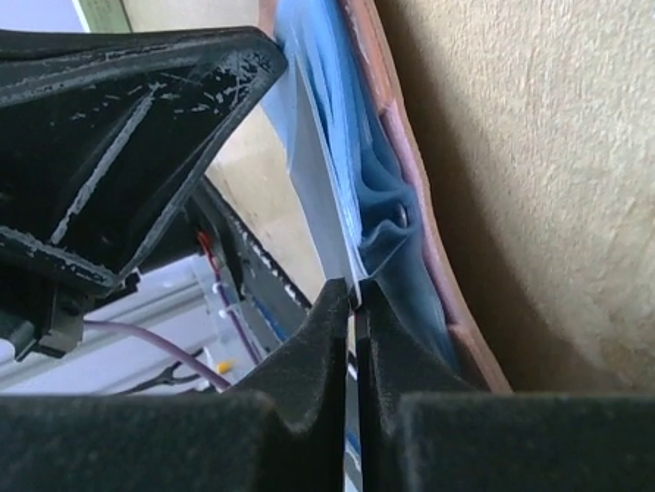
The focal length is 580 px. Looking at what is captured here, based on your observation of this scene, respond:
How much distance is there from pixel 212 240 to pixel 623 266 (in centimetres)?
38.7

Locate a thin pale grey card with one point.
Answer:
[312, 163]

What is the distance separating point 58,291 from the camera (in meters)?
0.165

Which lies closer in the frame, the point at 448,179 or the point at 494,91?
the point at 494,91

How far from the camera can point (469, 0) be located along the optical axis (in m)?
0.093

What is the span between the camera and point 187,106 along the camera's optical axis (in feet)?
0.513

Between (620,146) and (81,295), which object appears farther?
(81,295)

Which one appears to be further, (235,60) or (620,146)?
(235,60)

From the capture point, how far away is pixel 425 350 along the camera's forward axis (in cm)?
9.6

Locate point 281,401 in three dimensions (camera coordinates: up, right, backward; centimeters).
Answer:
(-2.0, -0.6, -7.4)

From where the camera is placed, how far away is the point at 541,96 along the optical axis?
86 mm

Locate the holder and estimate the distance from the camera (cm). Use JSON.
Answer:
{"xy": [395, 134], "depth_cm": 11.4}

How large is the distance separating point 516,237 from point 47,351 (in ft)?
0.418

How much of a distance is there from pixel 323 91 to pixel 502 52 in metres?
0.045

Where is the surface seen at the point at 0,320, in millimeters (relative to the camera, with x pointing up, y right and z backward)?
(-20, -86, -156)

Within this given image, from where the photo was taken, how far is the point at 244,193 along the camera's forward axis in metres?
0.334

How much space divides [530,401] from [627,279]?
0.202ft

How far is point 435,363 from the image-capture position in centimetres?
9.0

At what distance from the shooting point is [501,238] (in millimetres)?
112
